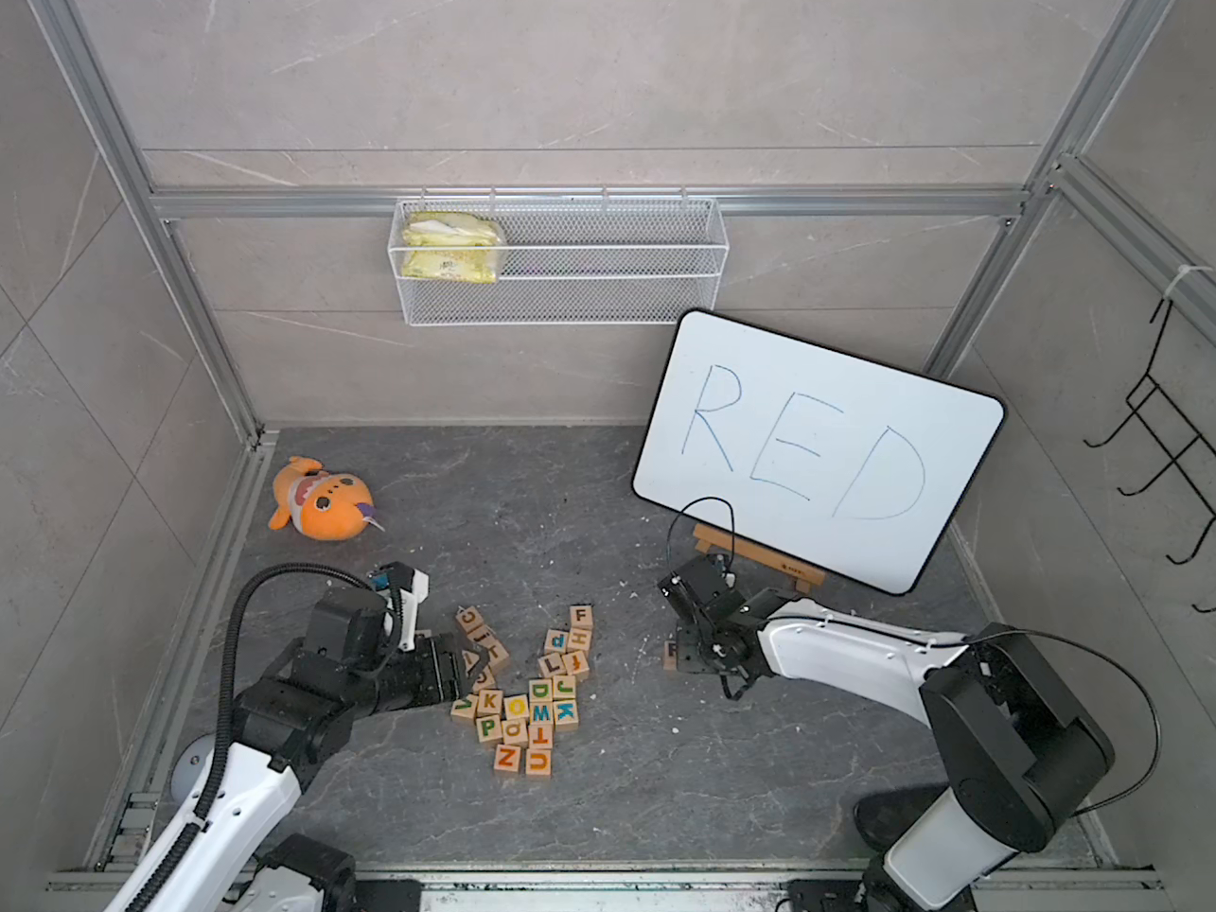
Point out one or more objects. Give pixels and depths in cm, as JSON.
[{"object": "wooden block green P", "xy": [489, 728], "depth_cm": 86.2}, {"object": "whiteboard with RED written", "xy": [856, 468], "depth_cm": 92.2}, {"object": "white wire mesh basket", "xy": [449, 275], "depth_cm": 88.2}, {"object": "orange plush toy", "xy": [325, 504], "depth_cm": 101.1}]
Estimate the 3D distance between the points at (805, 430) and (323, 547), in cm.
73.5
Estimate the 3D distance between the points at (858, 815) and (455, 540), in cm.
64.9
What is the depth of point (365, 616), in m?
0.601
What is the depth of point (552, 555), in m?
1.062
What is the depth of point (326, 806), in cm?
83.2
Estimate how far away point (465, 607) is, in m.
0.985
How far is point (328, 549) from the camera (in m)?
1.079
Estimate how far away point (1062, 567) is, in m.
0.960
